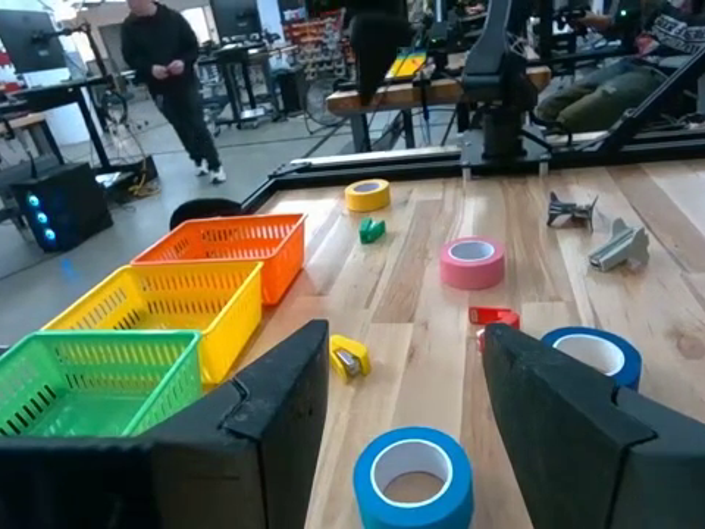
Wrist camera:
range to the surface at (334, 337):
0.377 metres
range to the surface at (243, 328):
0.398 metres
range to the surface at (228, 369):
0.387 metres
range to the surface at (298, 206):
0.721 metres
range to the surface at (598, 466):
0.062 metres
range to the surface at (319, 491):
0.273 metres
